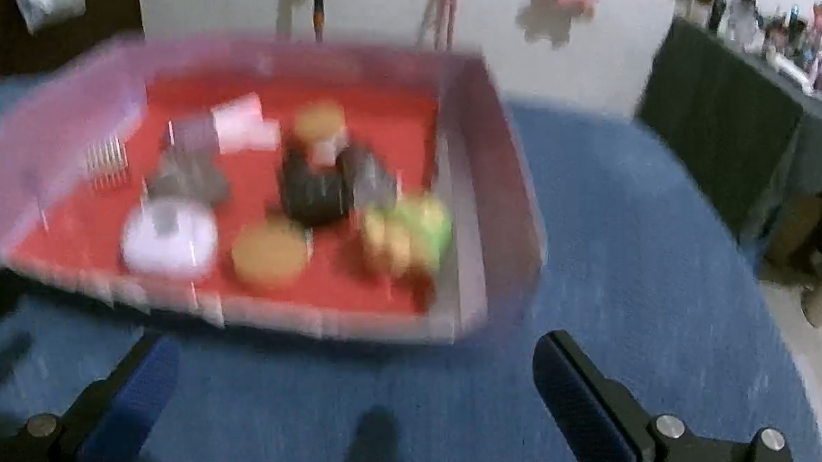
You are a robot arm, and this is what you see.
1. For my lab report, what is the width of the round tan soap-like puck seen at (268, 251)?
3.8 cm
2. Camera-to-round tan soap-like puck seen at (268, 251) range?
20.8 cm
